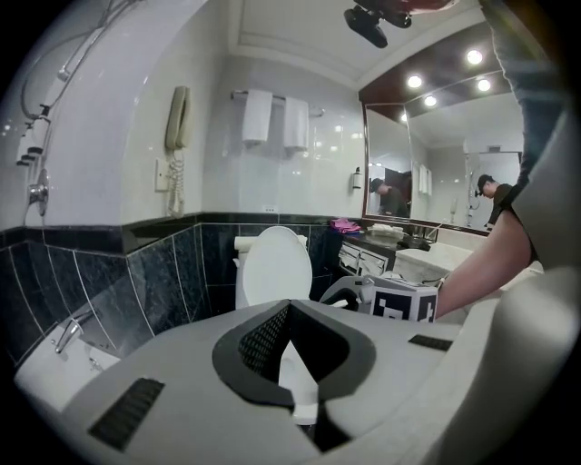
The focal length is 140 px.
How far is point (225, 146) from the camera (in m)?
0.674
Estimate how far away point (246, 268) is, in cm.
60.3
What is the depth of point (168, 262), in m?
0.358
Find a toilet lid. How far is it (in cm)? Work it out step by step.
Location: (277, 272)
Opposite edges: (243, 268), (309, 260)
Size in pixels = sqrt((309 - 243)^2 + (268 - 260)^2) = 66 px
Physical size: about 33.2 cm
Depth = focal length * physical size / size in pixels = 140 * 33.2 / 66 = 70.4 cm
